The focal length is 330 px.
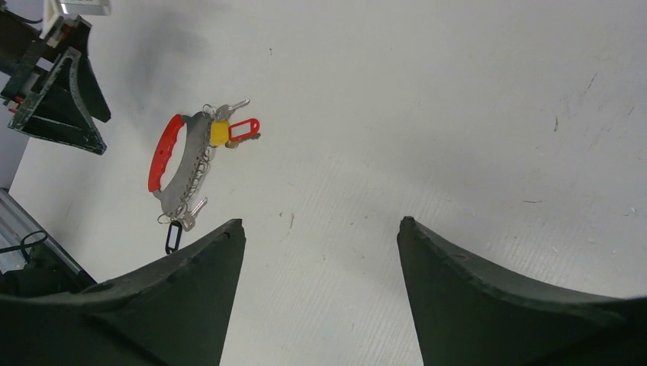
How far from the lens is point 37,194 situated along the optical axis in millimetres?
610

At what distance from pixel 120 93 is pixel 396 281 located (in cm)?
52.5

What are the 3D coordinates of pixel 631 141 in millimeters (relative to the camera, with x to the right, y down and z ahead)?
(240, -35, 255)

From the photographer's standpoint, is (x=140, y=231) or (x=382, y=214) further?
(x=140, y=231)

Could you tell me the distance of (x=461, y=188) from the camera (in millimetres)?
302

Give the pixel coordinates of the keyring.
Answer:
(183, 171)

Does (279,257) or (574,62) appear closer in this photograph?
(574,62)

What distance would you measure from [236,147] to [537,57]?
33.4 centimetres

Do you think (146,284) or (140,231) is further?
(140,231)

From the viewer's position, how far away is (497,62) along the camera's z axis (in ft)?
0.997

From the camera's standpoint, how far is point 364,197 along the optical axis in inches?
13.41

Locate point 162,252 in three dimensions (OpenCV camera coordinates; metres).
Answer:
(-0.222, 0.092, 0.452)

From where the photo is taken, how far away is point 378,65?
0.353 metres

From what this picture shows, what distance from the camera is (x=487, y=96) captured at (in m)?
0.303

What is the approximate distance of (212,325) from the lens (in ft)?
0.348

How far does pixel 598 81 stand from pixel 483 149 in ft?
0.331

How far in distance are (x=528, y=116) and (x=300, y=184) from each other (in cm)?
23.2

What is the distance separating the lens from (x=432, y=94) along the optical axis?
325mm
